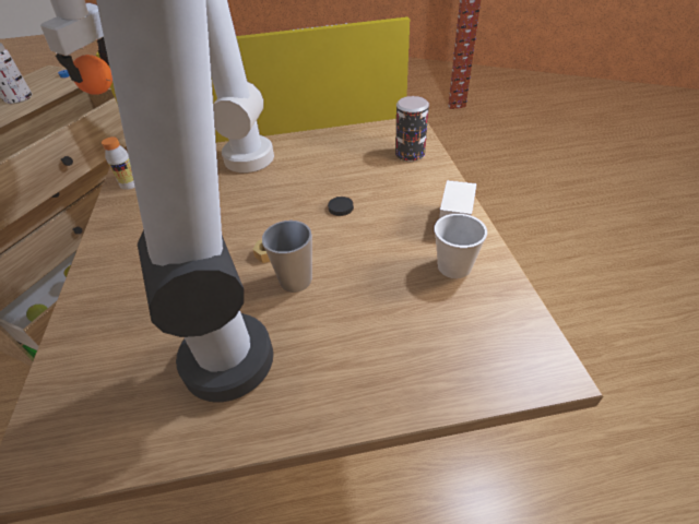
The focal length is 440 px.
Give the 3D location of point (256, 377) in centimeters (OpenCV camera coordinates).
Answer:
(-12.3, 15.1, 57.8)

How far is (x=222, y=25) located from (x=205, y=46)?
1.712ft

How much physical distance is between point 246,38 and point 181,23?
88.8 cm

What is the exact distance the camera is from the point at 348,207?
0.844 meters

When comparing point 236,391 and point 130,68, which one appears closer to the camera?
point 130,68

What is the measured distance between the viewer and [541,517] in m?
1.163

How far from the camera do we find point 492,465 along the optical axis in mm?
1263

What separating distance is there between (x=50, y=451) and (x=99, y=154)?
41.26 inches

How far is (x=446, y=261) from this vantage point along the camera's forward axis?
27.19 inches

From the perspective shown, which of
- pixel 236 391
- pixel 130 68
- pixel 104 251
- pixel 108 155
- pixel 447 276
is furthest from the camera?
pixel 108 155

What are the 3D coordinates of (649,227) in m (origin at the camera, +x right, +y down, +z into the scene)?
(1.319, -0.151, 1.937)

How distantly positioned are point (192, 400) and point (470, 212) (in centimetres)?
51.5

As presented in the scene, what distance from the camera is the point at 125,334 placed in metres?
0.669

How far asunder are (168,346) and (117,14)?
1.538 ft

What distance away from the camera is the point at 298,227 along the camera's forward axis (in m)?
0.689

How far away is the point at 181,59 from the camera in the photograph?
1.070ft

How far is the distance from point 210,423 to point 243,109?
0.593 metres

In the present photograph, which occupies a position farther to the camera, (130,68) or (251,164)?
(251,164)

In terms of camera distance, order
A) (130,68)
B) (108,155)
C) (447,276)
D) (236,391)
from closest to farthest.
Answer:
(130,68)
(236,391)
(447,276)
(108,155)

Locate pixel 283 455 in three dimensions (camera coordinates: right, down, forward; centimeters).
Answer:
(-7.9, 23.2, 52.7)

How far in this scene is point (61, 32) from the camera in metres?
0.792

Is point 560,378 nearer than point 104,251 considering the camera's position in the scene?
Yes

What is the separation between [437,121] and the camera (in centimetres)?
271.2
